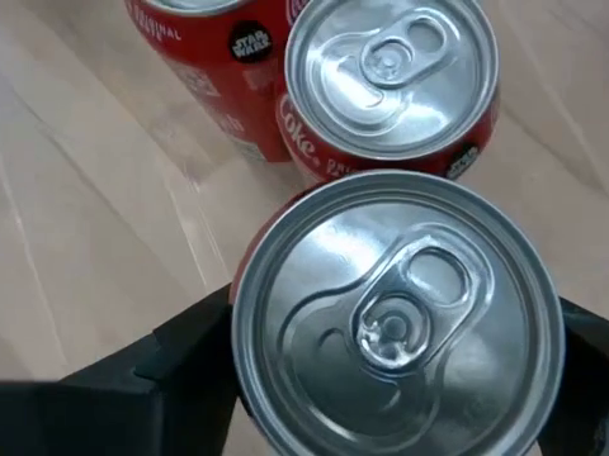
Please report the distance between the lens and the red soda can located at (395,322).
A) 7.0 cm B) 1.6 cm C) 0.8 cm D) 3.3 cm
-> A
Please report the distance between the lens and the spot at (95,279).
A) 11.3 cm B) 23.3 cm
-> B
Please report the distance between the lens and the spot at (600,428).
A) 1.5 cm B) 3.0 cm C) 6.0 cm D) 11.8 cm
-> C
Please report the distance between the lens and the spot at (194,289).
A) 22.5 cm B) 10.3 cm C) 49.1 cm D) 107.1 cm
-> A
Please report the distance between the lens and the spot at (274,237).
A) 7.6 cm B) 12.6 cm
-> A
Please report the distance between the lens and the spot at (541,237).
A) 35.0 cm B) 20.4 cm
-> B
